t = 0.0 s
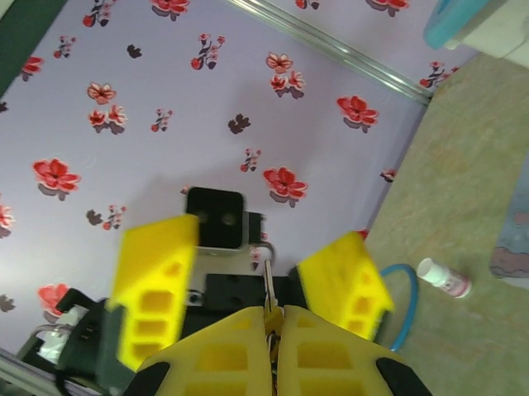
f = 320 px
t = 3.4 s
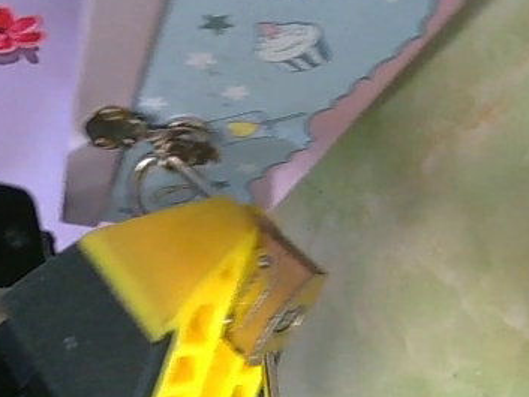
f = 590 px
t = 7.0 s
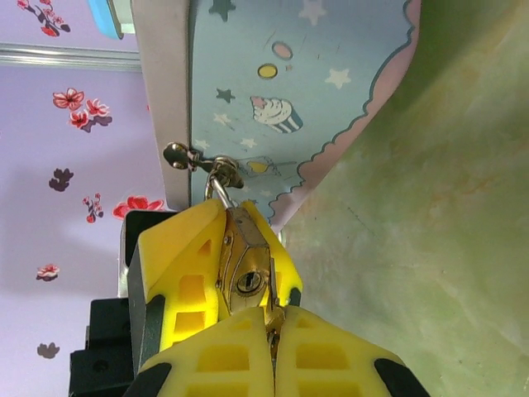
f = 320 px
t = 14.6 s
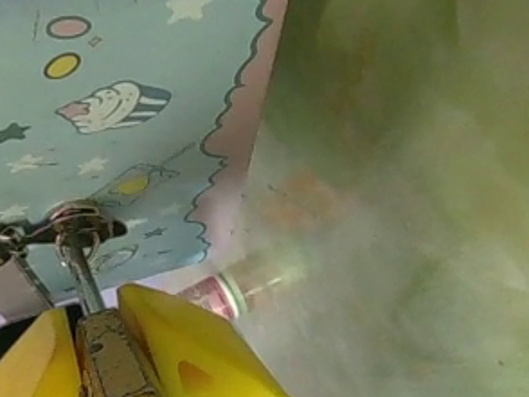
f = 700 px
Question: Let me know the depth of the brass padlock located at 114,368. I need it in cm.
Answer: 10.4 cm

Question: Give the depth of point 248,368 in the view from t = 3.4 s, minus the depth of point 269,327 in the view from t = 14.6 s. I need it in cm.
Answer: -19.9 cm

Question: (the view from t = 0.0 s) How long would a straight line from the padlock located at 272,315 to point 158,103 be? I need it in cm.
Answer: 82.6 cm

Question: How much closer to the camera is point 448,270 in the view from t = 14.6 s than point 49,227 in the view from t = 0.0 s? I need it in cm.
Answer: 59.1 cm

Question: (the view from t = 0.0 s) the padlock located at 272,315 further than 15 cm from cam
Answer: No

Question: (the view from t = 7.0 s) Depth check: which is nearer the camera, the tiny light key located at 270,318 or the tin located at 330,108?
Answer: The tiny light key

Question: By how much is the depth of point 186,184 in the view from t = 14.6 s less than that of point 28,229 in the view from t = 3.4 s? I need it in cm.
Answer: 5.5 cm

